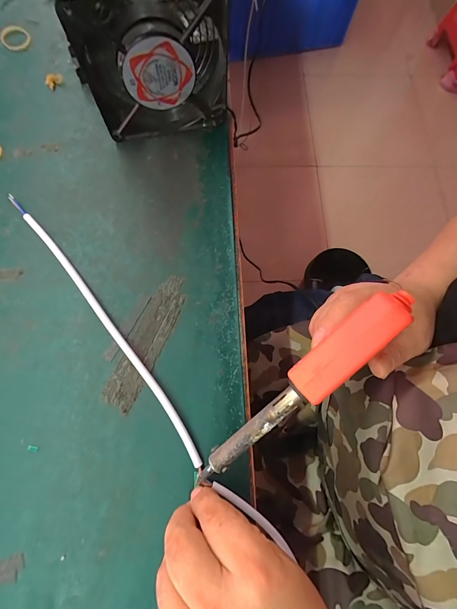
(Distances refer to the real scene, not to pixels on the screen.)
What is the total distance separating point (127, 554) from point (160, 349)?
149 mm

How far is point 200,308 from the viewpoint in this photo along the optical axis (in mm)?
265

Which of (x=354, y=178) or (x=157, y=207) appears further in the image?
(x=354, y=178)

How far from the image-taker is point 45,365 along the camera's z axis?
0.249 m

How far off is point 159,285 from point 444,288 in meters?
0.261

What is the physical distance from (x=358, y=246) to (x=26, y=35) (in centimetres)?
147.3

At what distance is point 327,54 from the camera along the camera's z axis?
1.186 metres

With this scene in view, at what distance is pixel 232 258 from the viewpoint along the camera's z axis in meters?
0.279

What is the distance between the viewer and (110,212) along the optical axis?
0.288 metres

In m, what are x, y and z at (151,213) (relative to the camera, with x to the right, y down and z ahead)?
(-0.076, -0.090, 0.289)

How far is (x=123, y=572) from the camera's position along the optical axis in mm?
210

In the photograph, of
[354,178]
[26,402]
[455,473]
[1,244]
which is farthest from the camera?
[354,178]

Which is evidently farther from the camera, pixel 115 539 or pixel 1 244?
pixel 1 244

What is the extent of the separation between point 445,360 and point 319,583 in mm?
301

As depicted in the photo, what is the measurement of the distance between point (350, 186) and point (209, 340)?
1.296 metres

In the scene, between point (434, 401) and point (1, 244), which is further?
point (1, 244)

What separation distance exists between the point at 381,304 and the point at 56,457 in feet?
0.855

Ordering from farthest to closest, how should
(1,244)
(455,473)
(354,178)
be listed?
(354,178)
(1,244)
(455,473)

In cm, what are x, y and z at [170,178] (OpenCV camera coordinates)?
(-5.9, -12.8, 30.0)

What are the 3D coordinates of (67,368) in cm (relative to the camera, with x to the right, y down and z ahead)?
(-13.6, 5.4, 24.9)

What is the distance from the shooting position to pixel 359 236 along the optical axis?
148.2 cm

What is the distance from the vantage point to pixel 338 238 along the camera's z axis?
147.1 cm

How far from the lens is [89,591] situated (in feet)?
0.682
